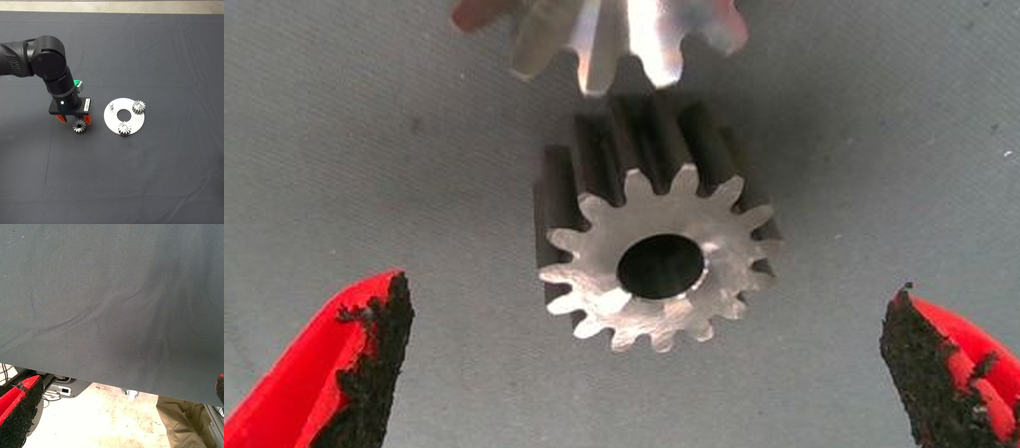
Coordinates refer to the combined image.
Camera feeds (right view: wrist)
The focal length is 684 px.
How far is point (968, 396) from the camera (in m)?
0.077
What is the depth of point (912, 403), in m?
0.091
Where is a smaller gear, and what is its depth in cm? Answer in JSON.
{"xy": [656, 253], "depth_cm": 12.8}
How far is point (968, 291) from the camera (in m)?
0.170
